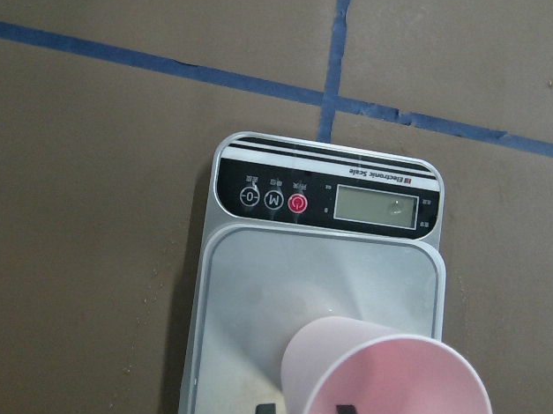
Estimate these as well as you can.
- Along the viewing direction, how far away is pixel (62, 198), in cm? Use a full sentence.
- From where the picture was taken, pixel (62, 198) is about 24.5 cm away.
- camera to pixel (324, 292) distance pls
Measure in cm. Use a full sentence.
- Pixel (324, 292) sits 23.2 cm from the camera.
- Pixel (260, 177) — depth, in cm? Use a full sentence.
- The image puts pixel (260, 177) at a depth of 24.4 cm.
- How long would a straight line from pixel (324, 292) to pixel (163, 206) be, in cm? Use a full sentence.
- A string stretched from pixel (324, 292) to pixel (163, 206) would measure 11.1 cm.
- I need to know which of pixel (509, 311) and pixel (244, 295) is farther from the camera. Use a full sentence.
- Between pixel (244, 295) and pixel (509, 311), the one that lies farther from the camera is pixel (509, 311).
